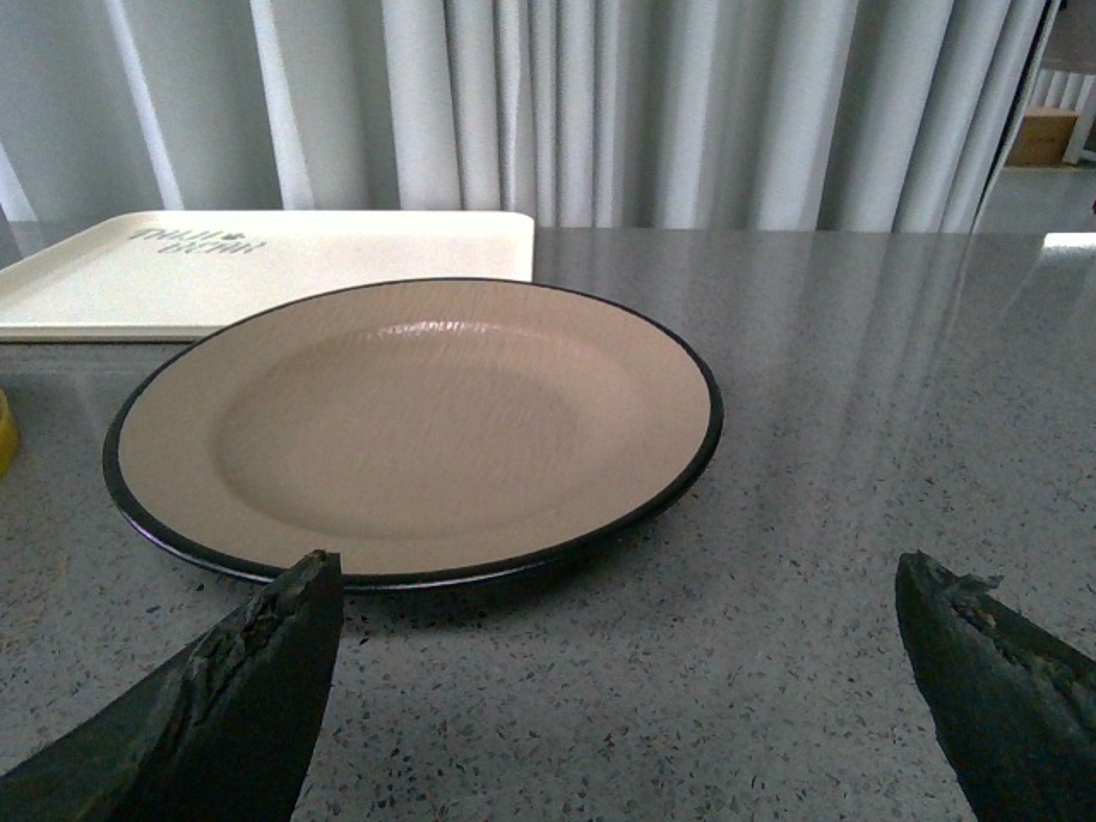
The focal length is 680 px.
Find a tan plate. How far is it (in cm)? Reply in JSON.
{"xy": [442, 432], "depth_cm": 29.5}
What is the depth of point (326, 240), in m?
0.601
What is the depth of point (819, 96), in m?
0.594
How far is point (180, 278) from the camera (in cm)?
51.9
